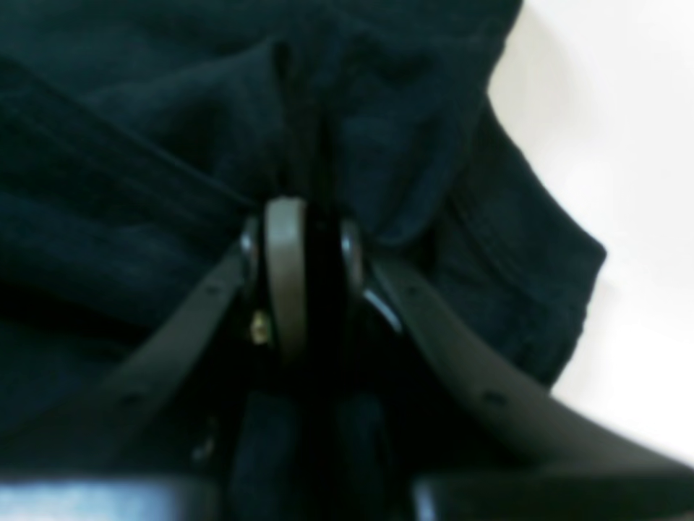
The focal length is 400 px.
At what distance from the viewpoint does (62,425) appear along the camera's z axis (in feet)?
0.158

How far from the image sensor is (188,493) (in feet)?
0.124

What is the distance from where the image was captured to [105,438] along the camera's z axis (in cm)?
4.7

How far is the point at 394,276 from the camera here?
0.087 metres

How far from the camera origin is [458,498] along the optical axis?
1.52 inches

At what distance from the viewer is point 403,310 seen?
0.252 feet

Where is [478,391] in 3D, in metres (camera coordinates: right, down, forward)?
(0.019, 0.019, 0.058)

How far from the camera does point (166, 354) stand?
6.4cm

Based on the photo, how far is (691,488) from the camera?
0.135ft

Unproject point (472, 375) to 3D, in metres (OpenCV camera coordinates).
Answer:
(0.019, 0.017, 0.062)

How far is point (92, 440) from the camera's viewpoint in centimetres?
4.6

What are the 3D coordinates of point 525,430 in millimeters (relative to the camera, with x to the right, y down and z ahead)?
(22, 21, 51)
